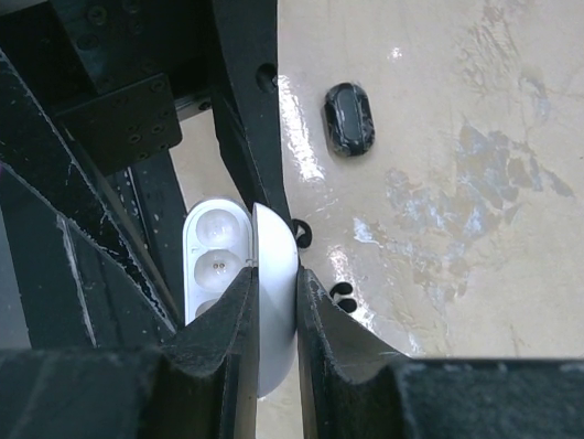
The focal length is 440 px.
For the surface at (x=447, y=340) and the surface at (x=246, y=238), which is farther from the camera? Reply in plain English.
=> The farther one is the surface at (x=447, y=340).
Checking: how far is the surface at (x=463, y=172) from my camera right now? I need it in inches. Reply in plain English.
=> 16 inches, roughly.
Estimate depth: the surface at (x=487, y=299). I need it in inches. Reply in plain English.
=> I'd say 15 inches.
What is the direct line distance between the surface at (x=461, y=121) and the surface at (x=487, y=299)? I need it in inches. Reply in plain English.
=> My estimate is 6 inches.
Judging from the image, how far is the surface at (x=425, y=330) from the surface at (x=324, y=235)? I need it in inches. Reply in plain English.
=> roughly 5 inches
